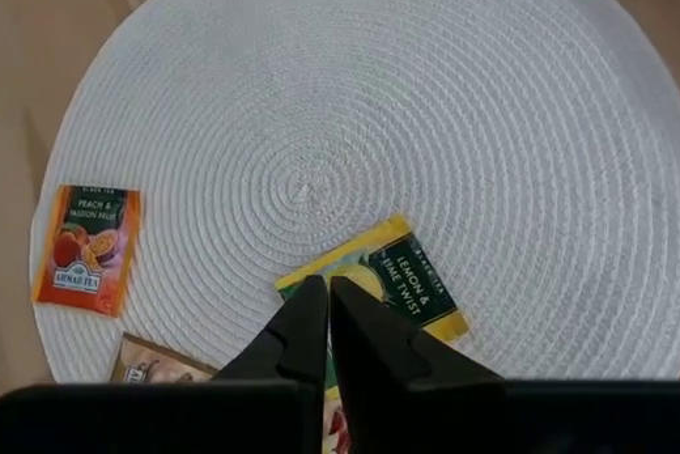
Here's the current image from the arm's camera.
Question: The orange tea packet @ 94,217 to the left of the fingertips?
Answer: Yep

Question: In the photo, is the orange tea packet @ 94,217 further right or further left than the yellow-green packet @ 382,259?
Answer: Left

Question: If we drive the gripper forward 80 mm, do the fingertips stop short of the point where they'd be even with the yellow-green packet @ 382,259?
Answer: Yep

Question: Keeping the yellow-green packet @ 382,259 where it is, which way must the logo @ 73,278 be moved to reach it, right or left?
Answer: Right

